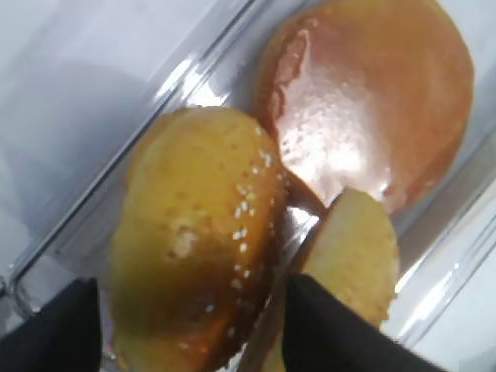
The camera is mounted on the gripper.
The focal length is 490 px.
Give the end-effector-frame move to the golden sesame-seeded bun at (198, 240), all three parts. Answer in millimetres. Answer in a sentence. The fingertips need to go 2 mm right, 22 mm up and 6 mm forward.
